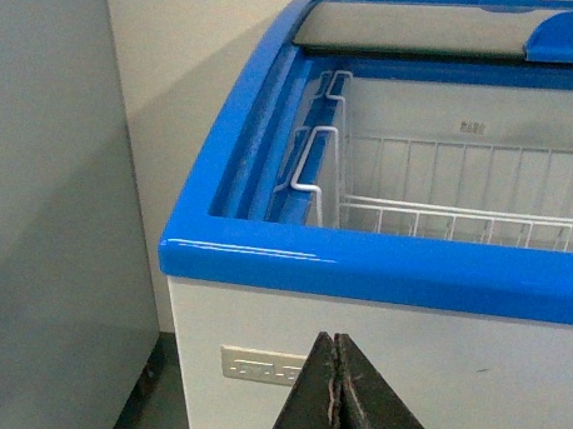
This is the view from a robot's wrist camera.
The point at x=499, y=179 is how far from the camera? 29.5 inches.
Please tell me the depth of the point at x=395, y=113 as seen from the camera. 29.2 inches.
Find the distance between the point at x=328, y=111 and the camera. 21.5 inches.
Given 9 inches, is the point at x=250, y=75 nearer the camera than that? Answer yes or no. No.
